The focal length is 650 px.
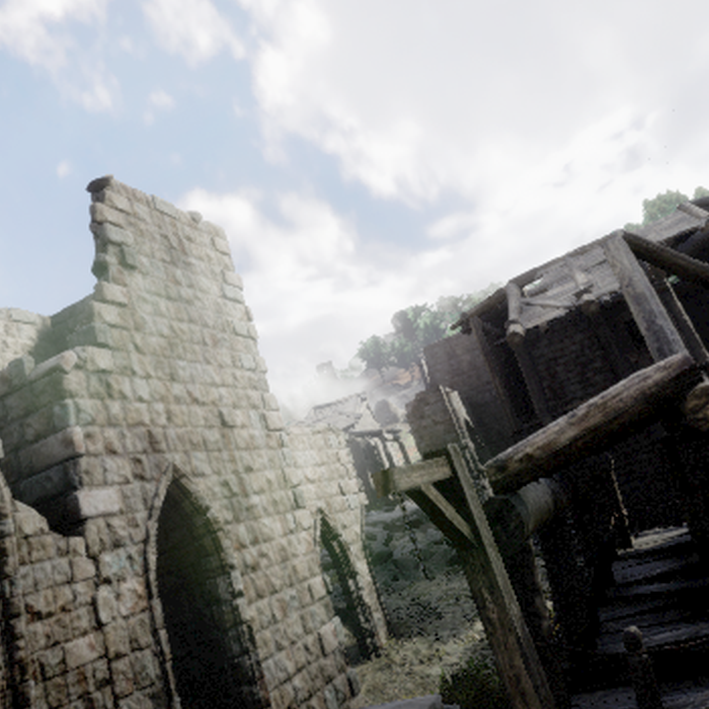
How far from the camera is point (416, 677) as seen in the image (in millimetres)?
15311

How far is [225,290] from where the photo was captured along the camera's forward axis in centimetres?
1400

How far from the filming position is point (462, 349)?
4767cm

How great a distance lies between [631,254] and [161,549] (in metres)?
11.5

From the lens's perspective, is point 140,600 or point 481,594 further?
point 140,600

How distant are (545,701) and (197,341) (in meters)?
8.37

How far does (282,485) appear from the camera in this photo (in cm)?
1329

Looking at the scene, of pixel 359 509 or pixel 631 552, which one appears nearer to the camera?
pixel 631 552

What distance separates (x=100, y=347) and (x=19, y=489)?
2277mm

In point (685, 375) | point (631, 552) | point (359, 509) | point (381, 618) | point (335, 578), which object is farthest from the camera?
point (335, 578)

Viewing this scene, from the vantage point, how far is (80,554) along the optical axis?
320 inches

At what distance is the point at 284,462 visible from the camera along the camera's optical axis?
13703 millimetres

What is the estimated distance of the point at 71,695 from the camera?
745 cm

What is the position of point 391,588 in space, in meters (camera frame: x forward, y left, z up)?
(21.51, -1.01, -7.12)

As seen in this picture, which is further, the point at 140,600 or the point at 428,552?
the point at 428,552

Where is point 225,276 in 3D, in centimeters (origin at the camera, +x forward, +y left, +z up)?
(1429, 294, 177)

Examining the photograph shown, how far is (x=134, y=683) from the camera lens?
27.1 feet

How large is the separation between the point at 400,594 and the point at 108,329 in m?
14.2

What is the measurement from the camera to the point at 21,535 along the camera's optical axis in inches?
293

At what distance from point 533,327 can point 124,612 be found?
17.5m

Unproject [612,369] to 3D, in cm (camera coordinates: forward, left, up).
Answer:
(2186, -805, -35)

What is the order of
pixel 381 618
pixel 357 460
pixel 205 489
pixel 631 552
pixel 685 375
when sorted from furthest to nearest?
1. pixel 357 460
2. pixel 381 618
3. pixel 631 552
4. pixel 205 489
5. pixel 685 375

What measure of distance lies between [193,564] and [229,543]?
3838mm
